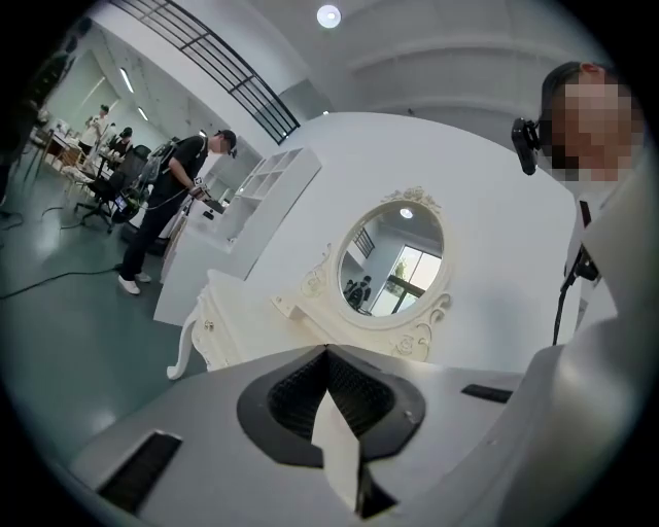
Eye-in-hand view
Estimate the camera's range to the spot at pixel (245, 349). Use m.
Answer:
Approximately 0.325 m
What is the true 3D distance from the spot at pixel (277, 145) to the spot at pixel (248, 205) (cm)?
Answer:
Approximately 226.4 cm
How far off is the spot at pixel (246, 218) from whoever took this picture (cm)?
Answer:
Approximately 158.8 cm
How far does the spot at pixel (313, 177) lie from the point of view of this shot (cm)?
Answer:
Approximately 135.0 cm
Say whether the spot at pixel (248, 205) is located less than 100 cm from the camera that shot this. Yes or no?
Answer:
No
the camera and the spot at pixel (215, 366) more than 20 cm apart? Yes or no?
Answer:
Yes
